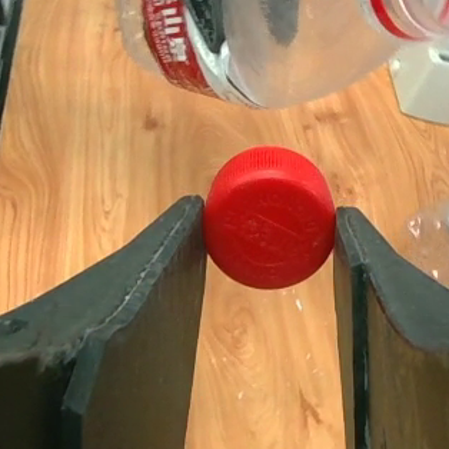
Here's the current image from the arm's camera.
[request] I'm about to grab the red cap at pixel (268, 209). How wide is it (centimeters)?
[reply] 3 centimeters, roughly.
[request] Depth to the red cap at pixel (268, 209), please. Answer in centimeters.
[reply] About 13 centimeters from the camera.
